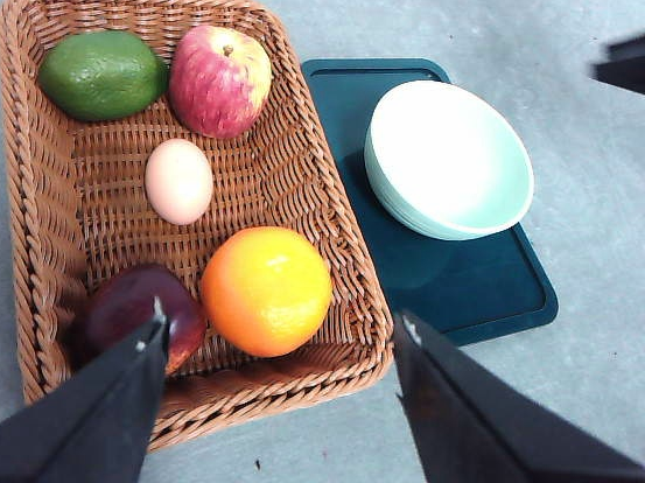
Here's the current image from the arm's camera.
With the gripper opened to 3 cm, will the egg seen at (176, 170) fit between the fingers? Write 1 for yes and 0 for no.
0

What's the grasp width for the green fruit seen at (102, 75)? [centimeters]
5.7 cm

How wide do my fingers need to spread to hold the red-yellow apple seen at (221, 69)? [centimeters]
6.7 cm

Tell me how long the green fruit seen at (102, 75) is, end to end. [centimeters]
8.2 cm

